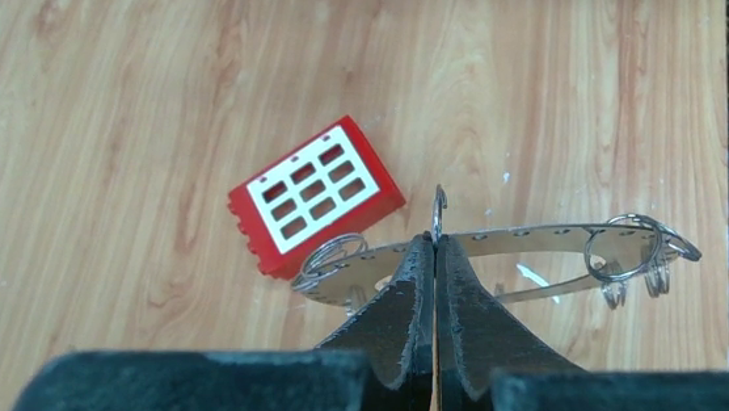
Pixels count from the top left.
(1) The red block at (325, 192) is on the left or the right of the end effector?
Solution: Left.
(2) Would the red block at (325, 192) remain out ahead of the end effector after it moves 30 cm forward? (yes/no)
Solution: No.
